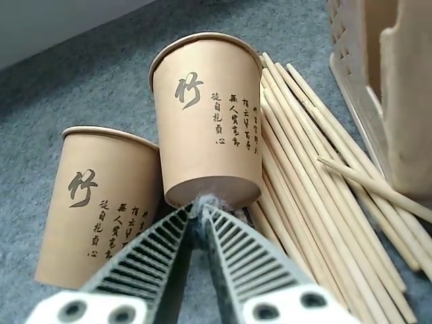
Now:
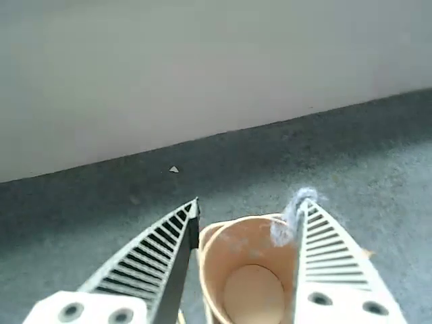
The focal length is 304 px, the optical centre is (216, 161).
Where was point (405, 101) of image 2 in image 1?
out of view
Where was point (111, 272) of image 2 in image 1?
on the gripper
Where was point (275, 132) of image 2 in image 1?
out of view
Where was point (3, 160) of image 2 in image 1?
out of view
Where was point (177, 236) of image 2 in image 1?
on the gripper
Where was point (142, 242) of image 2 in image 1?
on the gripper
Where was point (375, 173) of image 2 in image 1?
out of view
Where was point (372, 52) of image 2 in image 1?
out of view
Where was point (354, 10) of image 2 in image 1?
out of view
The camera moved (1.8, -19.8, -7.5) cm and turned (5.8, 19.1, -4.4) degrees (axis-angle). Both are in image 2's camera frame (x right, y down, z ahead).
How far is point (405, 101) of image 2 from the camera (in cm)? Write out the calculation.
Match in image 1: out of view, so can't triangulate
Depth by eye ≈ 51.4 cm
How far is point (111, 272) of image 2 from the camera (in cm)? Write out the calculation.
Match in image 1: it moves with the camera, so can't triangulate
Depth by eye ≈ 8.9 cm
